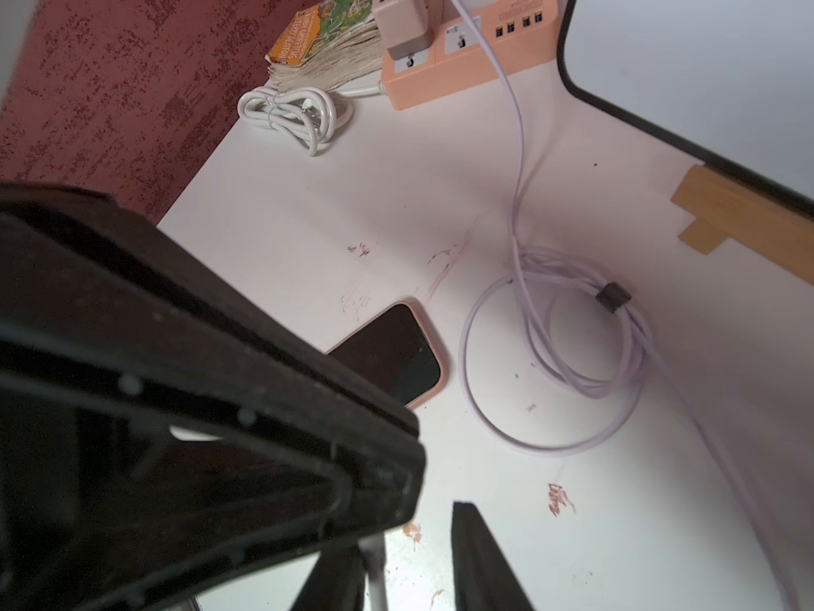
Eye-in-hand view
<question>Compared with the jaws, is the phone @ (391, 350) on the left or the right?</question>
<answer>left</answer>
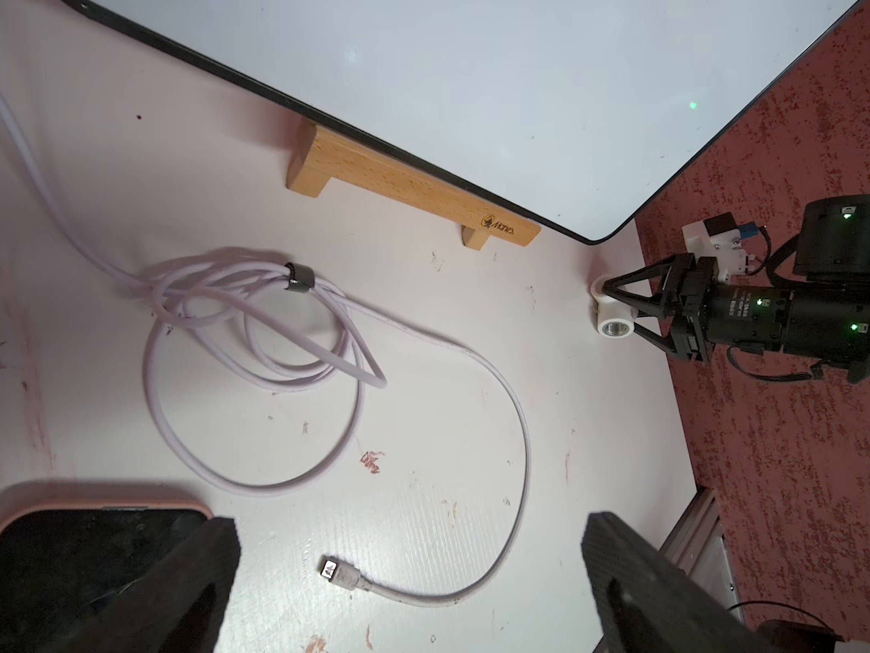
<question>Compared with the jaws, is the phone on the left or the right?</question>
<answer>left</answer>
